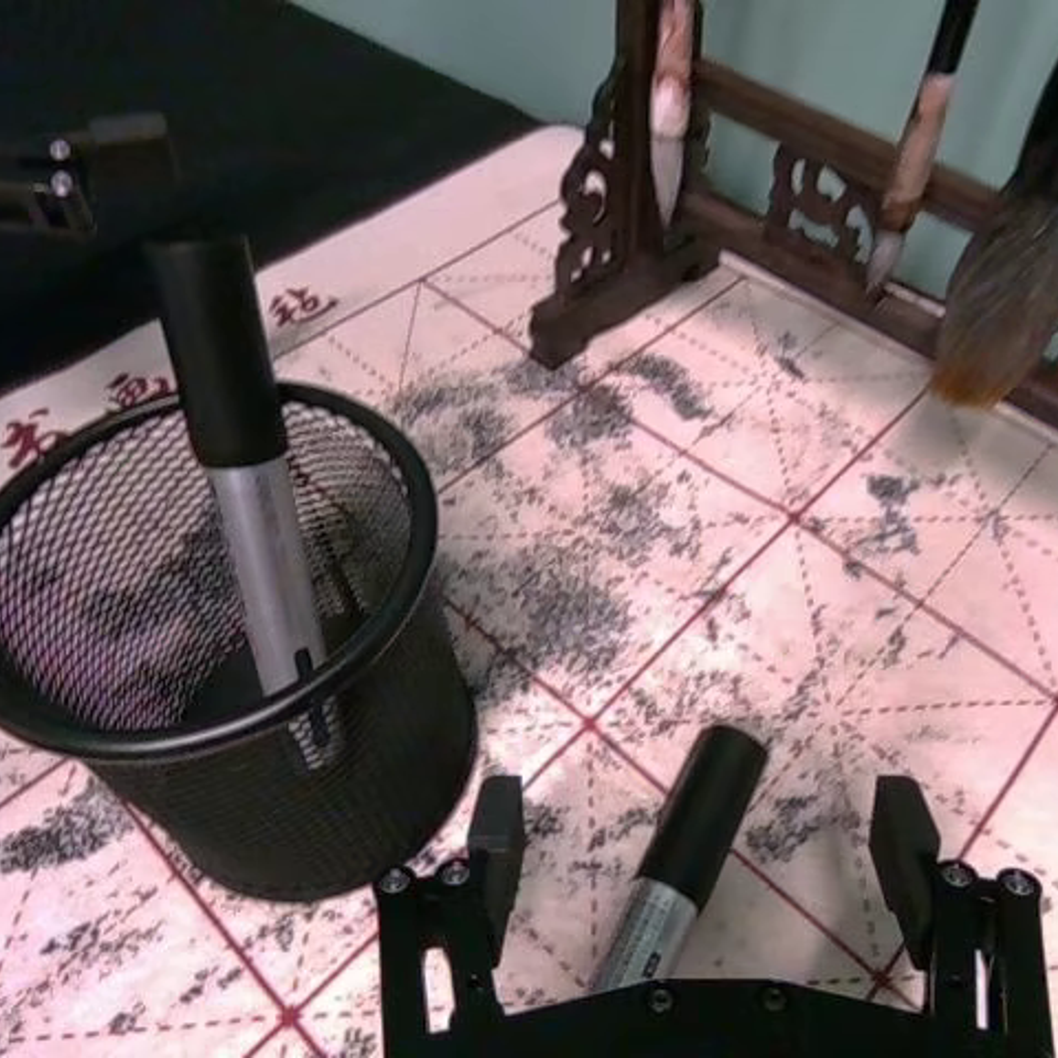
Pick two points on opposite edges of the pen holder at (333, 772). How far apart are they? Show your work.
Real size ≈ 11.6 cm
Edge pixels: (163, 401), (251, 893)
Size in pixels = √((251 - 163)² + (893 - 401)²) = 500 px
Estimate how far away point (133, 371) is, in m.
0.325
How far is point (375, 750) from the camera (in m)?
0.178
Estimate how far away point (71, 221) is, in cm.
22.5
